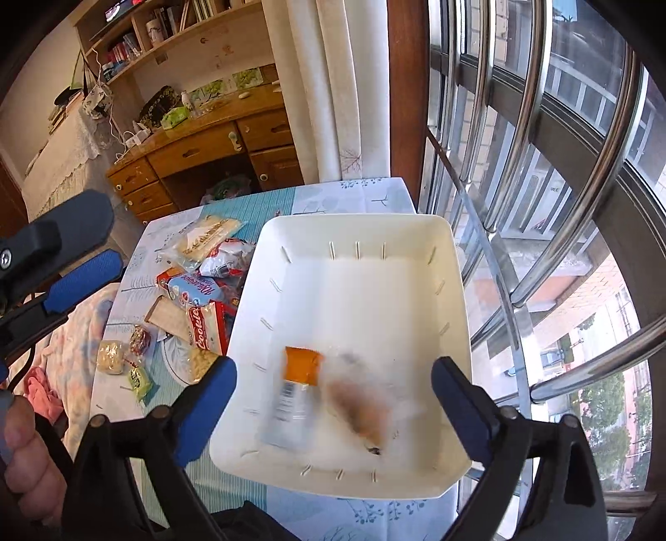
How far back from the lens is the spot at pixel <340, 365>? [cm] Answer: 30.2 cm
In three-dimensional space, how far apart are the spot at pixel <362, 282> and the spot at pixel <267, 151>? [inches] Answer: 30.2 in
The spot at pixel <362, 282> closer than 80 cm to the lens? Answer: Yes
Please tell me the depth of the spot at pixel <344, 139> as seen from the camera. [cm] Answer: 38.9 cm
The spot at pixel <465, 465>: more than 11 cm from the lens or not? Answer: Yes
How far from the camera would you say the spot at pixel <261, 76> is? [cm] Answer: 94.0 cm
